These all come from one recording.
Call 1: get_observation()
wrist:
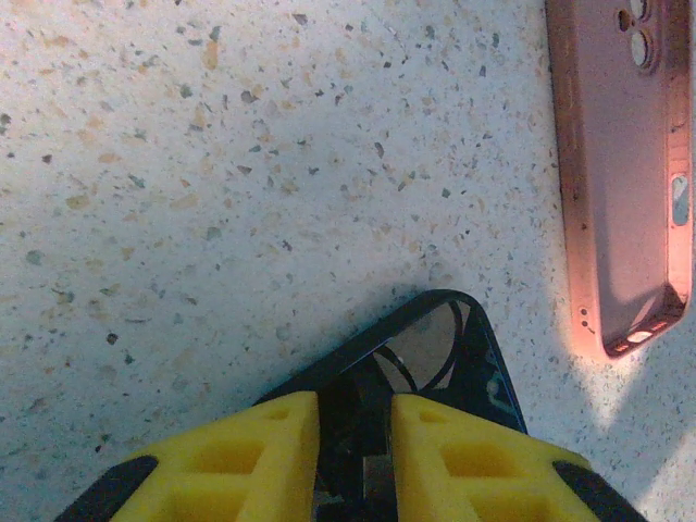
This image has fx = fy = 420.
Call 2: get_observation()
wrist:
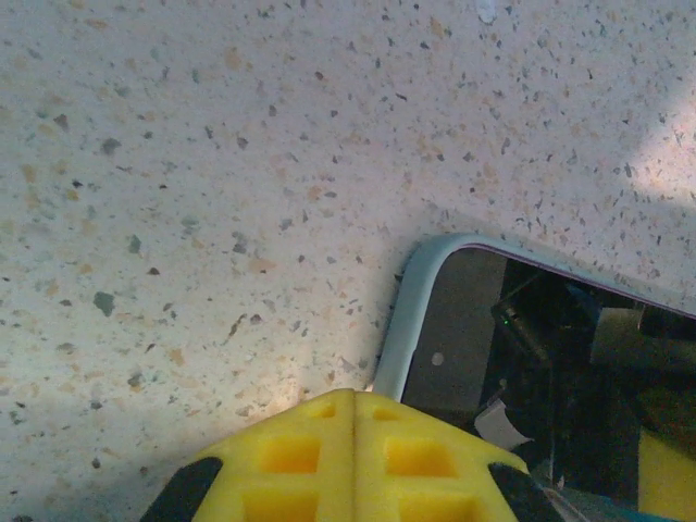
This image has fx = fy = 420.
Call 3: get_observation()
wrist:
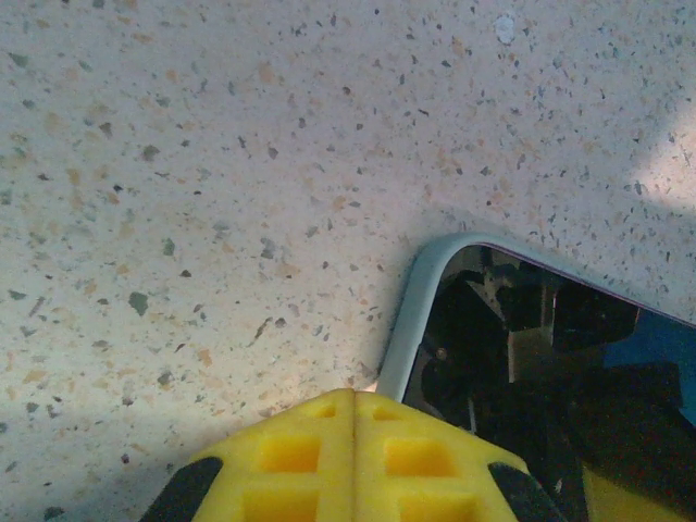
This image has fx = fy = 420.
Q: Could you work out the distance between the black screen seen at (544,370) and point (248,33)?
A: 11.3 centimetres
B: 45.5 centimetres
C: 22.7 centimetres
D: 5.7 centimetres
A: A: 11.3 centimetres
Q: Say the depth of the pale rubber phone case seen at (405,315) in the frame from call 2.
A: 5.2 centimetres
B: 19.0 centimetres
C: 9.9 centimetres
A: C: 9.9 centimetres
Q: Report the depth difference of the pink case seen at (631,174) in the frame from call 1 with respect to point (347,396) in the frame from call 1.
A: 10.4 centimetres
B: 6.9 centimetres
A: B: 6.9 centimetres
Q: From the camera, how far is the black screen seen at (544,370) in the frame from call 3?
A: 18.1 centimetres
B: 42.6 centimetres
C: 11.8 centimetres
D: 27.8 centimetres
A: C: 11.8 centimetres
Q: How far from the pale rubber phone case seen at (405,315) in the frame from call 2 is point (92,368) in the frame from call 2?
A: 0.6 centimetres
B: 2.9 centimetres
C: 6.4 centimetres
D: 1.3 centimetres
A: C: 6.4 centimetres
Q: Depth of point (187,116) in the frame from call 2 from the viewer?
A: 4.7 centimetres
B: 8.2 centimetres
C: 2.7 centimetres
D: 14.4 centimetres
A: B: 8.2 centimetres
